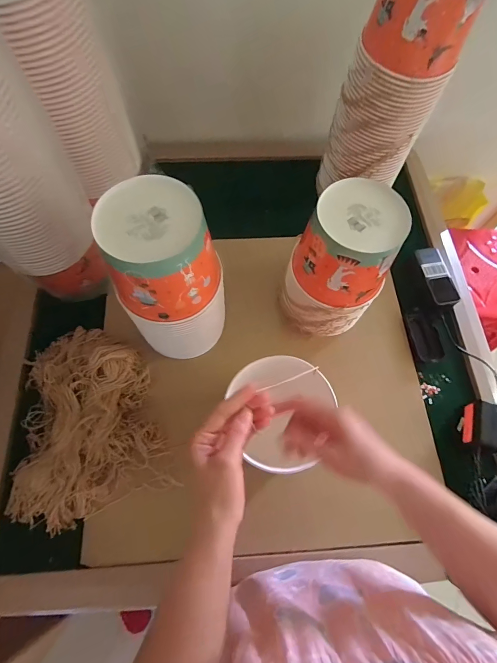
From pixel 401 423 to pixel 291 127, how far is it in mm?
725

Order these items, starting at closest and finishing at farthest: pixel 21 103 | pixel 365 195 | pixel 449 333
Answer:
1. pixel 21 103
2. pixel 365 195
3. pixel 449 333

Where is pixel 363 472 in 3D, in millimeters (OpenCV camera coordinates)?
(109, 135, 329)

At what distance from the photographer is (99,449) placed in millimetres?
562

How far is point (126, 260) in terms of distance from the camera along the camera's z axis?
393mm

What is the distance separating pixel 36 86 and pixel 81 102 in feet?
0.23

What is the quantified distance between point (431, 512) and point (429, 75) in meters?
0.62

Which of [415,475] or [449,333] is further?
[449,333]

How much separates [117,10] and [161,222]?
58.6cm

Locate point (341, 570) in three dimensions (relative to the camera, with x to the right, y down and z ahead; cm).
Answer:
(11.8, 30.2, 43.6)

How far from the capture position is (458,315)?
70.5 cm

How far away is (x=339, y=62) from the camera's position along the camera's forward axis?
758 mm

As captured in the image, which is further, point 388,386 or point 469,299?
point 469,299

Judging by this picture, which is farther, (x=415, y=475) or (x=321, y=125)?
(x=321, y=125)

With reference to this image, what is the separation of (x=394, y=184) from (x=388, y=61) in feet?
0.91

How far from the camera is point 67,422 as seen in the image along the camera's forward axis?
1.835 feet

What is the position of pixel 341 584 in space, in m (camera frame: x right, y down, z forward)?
(0.108, 0.294, 0.401)

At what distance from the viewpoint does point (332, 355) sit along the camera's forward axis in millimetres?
696

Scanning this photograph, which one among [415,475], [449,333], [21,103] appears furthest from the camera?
[449,333]

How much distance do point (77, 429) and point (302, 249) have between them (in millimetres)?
458

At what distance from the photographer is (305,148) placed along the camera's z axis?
0.86 metres

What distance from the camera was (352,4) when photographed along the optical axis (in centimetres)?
68.9

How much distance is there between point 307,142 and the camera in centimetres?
85.6
